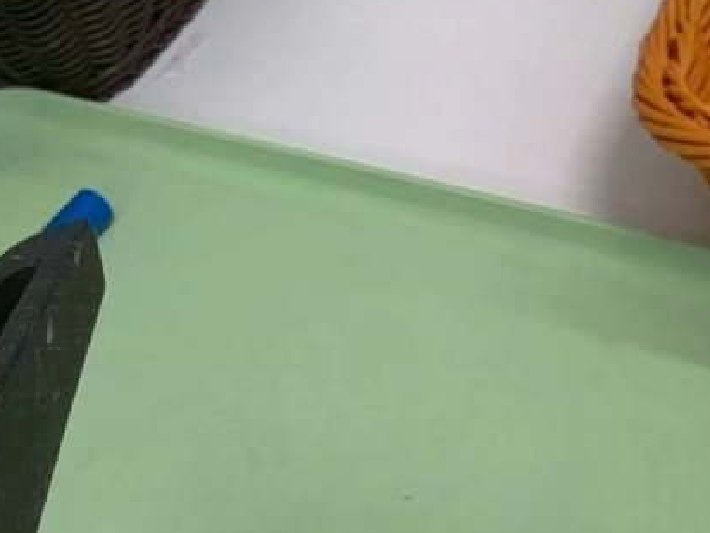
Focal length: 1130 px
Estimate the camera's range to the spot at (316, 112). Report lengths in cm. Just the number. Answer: 48.3
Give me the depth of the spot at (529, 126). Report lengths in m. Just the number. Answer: 0.458
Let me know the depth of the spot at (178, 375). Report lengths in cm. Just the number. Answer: 38.7
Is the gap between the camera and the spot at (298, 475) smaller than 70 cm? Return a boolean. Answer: True
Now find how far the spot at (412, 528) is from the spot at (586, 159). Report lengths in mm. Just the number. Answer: 175
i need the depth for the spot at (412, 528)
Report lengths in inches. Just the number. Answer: 13.3
